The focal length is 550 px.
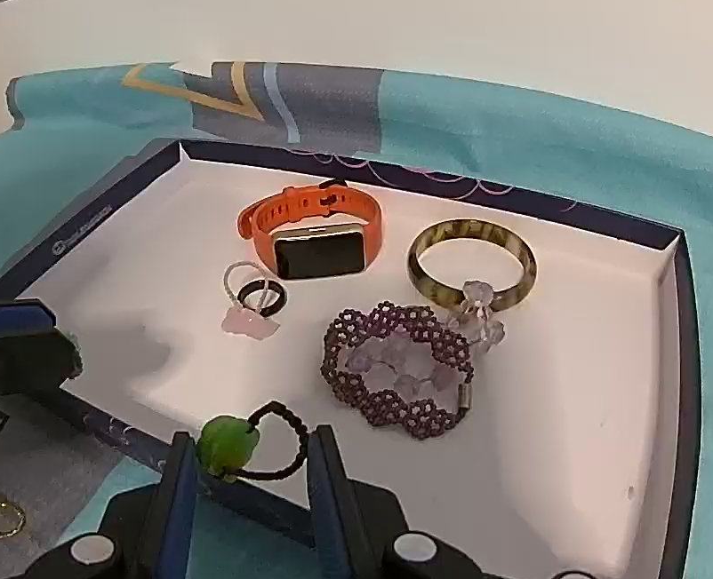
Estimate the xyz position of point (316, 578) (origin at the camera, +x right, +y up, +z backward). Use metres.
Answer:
(-0.009, -0.090, -0.152)

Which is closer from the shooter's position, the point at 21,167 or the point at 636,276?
the point at 636,276

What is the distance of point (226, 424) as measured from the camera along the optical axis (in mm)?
122

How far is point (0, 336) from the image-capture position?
11.9 cm

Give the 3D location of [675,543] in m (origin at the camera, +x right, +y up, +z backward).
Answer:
(0.097, -0.071, -0.127)

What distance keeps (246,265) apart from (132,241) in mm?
75

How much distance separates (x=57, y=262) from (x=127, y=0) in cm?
28.6

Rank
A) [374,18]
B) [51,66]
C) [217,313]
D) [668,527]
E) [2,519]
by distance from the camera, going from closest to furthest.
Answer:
[668,527], [2,519], [217,313], [374,18], [51,66]

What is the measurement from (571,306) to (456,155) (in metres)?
0.152

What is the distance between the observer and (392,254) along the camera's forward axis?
0.884ft

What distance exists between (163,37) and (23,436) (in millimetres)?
360

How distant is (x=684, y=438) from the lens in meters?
0.158

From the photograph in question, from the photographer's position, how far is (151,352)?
225 millimetres

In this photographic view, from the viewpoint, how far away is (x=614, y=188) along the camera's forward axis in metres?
0.315

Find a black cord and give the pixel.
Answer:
(226, 443)

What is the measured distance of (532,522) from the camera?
0.535 ft

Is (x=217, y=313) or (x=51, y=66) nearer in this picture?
(x=217, y=313)

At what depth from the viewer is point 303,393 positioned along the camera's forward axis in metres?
0.207
